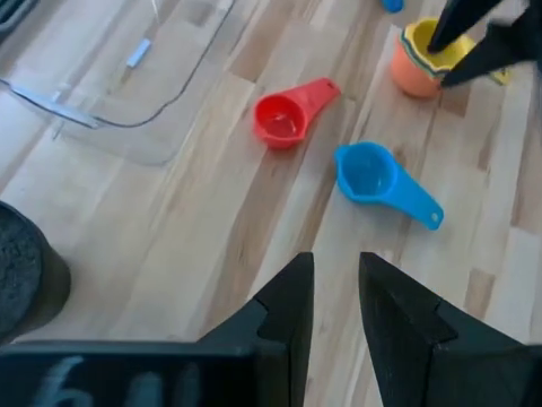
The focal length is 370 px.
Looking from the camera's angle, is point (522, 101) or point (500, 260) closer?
point (500, 260)

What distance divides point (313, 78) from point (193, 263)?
0.886ft

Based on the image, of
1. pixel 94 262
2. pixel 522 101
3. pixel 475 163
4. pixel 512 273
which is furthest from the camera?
pixel 522 101

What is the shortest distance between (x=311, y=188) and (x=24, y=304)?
27.9 centimetres

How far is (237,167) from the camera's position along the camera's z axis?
0.42 meters

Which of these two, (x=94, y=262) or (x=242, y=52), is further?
(x=242, y=52)

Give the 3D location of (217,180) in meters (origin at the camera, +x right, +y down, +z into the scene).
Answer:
(-0.058, -0.026, 0.413)

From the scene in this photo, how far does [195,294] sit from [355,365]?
0.18m

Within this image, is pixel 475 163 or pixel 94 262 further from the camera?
pixel 475 163

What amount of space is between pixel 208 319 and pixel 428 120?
360mm

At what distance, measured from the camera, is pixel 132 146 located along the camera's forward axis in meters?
0.42

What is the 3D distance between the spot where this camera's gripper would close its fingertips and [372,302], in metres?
0.02

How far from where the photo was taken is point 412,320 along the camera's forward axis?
6.4cm

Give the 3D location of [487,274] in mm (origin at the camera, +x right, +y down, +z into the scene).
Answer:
(253, 83, 402)

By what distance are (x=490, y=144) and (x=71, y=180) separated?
50.4 cm

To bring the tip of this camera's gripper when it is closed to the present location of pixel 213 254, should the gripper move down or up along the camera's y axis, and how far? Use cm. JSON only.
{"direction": "down", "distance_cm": 3.3}

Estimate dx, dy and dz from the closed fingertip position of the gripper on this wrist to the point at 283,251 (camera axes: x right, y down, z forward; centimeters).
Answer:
(-0.6, 3.2, 28.6)

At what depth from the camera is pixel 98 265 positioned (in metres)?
0.38

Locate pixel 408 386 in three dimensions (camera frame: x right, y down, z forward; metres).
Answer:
(0.026, 0.035, 0.066)

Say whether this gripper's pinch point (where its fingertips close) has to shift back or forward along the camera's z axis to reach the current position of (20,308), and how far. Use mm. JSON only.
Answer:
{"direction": "forward", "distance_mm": 175}

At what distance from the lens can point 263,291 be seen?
79 mm

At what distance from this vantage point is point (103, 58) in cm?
44.7

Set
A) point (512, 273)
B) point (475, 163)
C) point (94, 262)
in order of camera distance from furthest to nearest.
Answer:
point (475, 163) > point (512, 273) > point (94, 262)

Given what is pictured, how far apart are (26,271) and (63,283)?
56 millimetres

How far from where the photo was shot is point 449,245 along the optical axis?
0.41 metres

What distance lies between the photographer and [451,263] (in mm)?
403

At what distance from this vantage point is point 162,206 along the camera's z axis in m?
0.40
